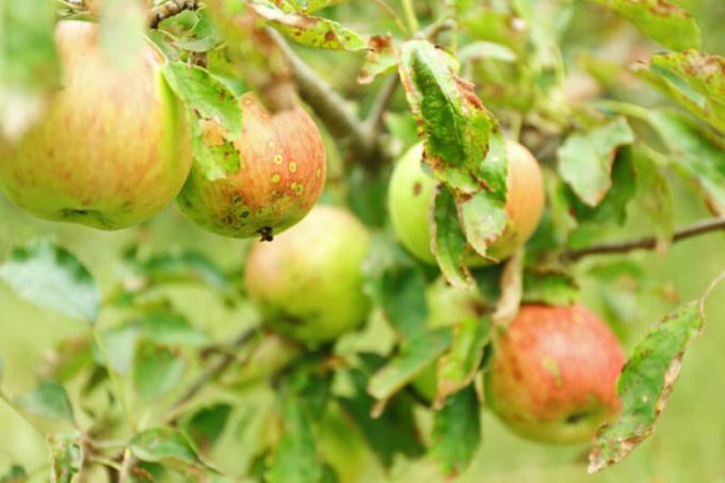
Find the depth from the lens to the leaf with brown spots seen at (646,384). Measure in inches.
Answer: 20.7in
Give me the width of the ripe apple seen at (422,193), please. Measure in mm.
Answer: 69mm
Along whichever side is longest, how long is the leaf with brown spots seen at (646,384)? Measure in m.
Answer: 0.078m
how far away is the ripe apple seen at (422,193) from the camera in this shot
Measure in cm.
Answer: 59.0cm
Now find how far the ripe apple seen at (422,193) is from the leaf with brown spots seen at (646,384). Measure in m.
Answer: 0.132m
